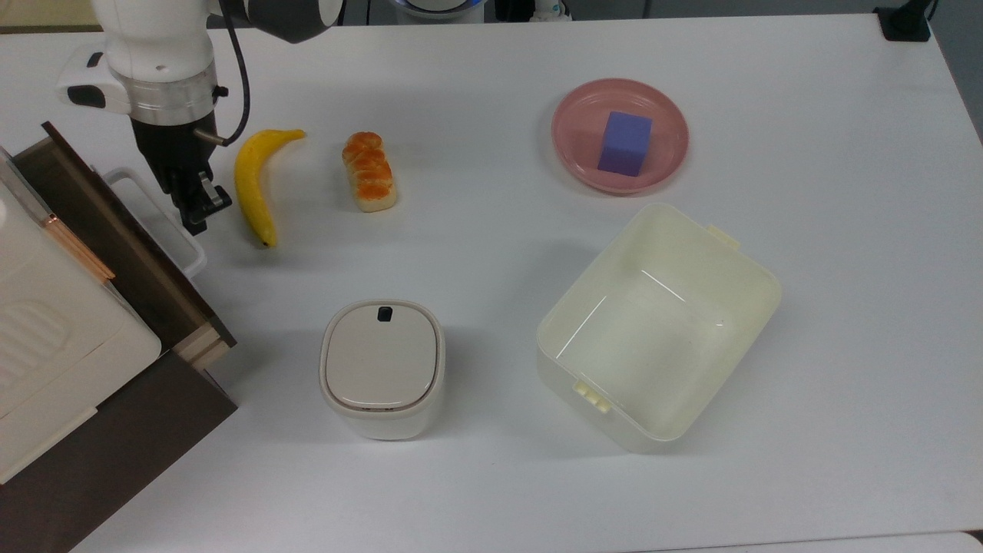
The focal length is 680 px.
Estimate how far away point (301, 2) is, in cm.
58.2
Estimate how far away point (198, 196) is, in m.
0.724
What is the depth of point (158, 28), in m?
0.536
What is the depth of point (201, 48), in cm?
58.3
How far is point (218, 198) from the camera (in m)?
0.688
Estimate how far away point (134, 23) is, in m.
0.529
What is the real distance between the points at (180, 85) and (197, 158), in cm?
9.2
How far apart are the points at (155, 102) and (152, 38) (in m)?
0.064
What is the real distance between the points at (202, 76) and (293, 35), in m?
0.087
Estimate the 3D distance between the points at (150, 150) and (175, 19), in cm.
14.9
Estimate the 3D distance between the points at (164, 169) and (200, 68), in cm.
15.0
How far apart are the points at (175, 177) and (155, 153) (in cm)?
4.1
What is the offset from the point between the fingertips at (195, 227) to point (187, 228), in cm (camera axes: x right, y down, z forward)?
-0.3, 0.2, -1.4
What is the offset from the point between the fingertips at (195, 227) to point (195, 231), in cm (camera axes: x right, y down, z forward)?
0.6, 0.5, -1.4
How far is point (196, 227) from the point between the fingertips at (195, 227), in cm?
2.1
